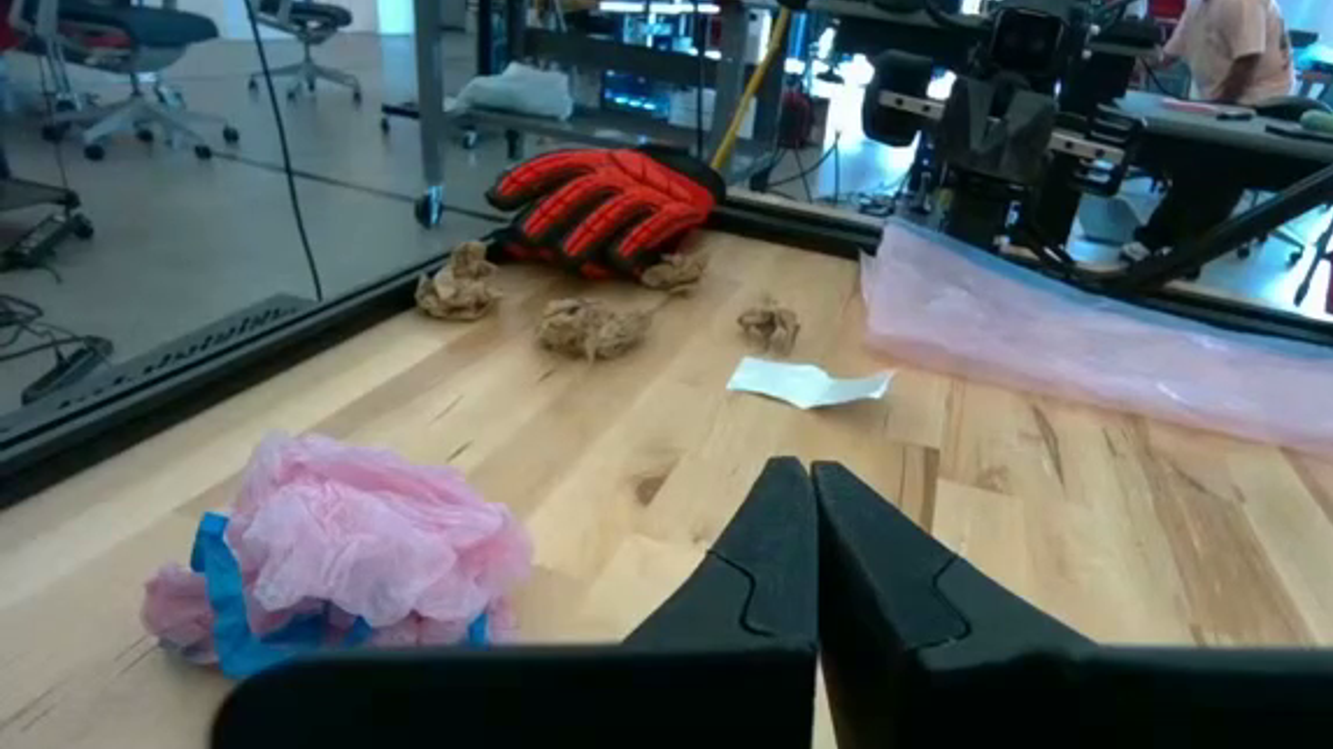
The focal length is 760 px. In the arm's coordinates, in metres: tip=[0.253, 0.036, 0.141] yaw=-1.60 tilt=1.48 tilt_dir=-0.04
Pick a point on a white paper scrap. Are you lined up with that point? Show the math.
White paper scrap: at (787, 382)
Spot straight below the gripper: below the image
Offset right in the image ≈ 0.028 m
Offset up in the image ≈ 0.315 m
Image right, in the arm's axes = (cos(yaw), sin(yaw)) = (cos(-1.60), sin(-1.60)) = (-0.029, -1.000)
Image up, in the arm's axes = (-sin(yaw), cos(yaw)) = (1.000, -0.029)
Move = offset right × image right + offset up × image up = 0.028 × (-0.029, -1.000) + 0.315 × (1.000, -0.029) = (0.314, -0.037) m
Target = tip + move = (0.253, 0.036) + (0.314, -0.037) = (0.567, -0.001) m
Distance to move = √(0.314² + (-0.037)²) = 0.316 m
Lined up (within 0.02 m)? 0.316 ≥ 0.02, so no
